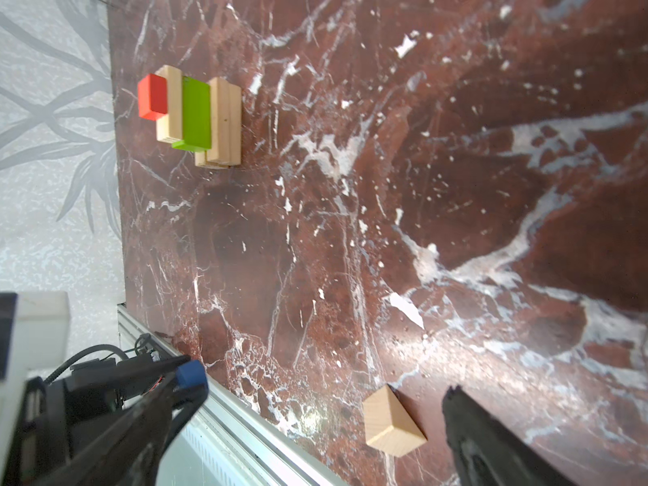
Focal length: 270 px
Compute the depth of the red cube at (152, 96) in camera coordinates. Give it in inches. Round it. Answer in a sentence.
The distance between the lens and the red cube at (152, 96) is 9 inches.
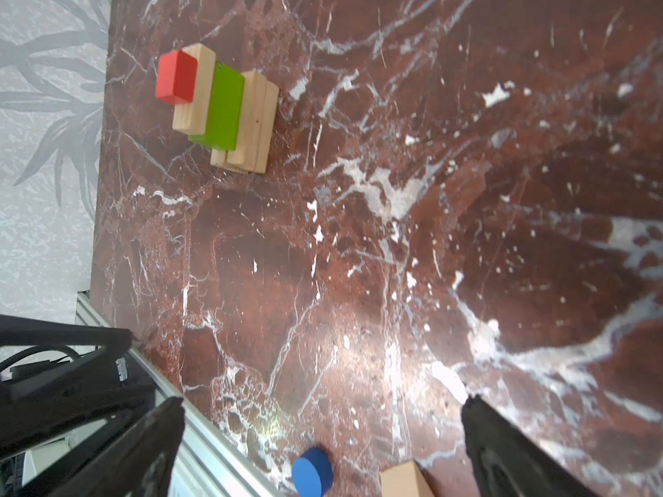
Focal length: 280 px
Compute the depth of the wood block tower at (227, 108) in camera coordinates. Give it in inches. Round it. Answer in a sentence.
The distance between the lens and the wood block tower at (227, 108) is 9 inches.
